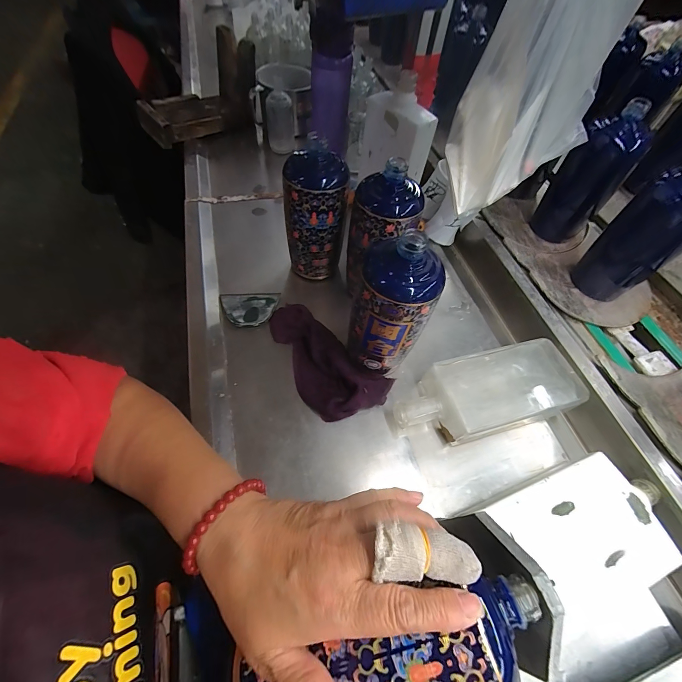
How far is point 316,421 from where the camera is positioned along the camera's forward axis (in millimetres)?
375

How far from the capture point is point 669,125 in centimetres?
56.3

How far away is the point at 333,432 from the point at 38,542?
25.0 centimetres

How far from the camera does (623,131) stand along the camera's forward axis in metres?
0.418

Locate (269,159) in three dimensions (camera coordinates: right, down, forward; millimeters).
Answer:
(-149, -376, 662)

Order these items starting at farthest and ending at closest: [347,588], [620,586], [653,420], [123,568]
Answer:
[653,420], [620,586], [123,568], [347,588]

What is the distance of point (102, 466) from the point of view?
26.5 centimetres

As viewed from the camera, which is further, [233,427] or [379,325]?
[233,427]

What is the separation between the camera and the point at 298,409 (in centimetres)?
38.1

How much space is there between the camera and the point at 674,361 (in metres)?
0.435

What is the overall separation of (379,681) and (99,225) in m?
1.671

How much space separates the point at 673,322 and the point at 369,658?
1.937ft

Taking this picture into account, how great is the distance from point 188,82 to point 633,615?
4.617 feet

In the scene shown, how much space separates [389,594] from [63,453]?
0.830 ft

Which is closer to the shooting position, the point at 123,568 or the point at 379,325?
the point at 123,568

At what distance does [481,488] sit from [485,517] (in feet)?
0.363

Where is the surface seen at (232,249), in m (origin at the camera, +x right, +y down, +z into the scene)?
(-0.193, -0.162, 0.562)

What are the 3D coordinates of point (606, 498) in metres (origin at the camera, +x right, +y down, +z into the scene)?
(0.258, 0.154, 0.313)

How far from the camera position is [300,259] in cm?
45.8

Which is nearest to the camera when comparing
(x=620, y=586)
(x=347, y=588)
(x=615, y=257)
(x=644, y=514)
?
(x=347, y=588)

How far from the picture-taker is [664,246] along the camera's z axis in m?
0.398

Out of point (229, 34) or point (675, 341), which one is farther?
point (229, 34)

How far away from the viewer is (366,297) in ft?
0.986
